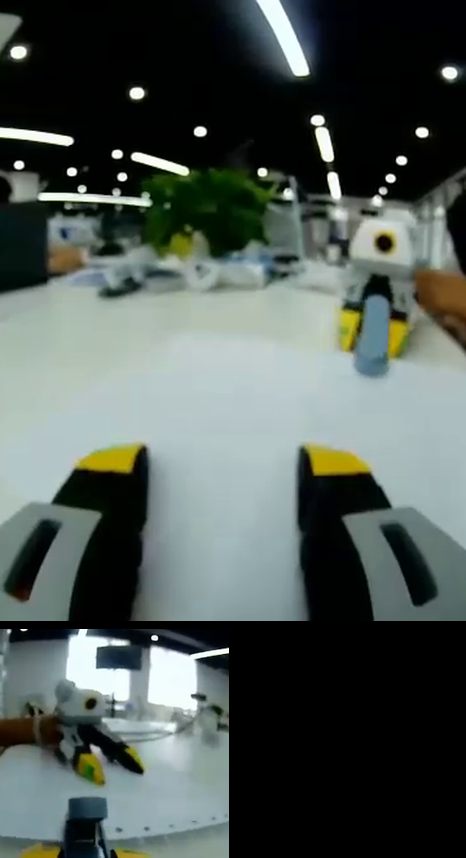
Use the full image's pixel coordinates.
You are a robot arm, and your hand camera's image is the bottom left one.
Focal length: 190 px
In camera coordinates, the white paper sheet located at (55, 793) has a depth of 0.7 ft.
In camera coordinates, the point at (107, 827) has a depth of 0.5 ft.
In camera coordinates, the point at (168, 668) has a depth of 16.6 ft.
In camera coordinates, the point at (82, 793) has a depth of 0.7 ft.
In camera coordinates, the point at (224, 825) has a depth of 0.5 ft.
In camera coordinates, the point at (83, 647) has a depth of 14.5 ft.
